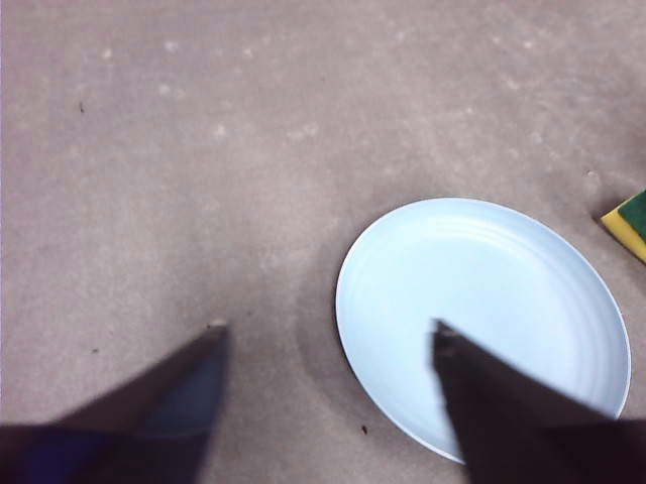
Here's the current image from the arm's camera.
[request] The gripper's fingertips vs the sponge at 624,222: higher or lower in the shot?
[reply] lower
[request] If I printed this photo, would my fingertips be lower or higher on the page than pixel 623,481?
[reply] higher
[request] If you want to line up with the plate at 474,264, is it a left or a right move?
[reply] right
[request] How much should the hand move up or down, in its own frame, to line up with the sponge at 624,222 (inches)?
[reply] down 1.8in
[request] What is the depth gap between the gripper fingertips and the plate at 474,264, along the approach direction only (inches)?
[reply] 8.7in
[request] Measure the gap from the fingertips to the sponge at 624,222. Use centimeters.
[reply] 35.1cm
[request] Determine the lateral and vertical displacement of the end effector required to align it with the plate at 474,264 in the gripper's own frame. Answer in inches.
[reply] right 4.5in and down 2.9in
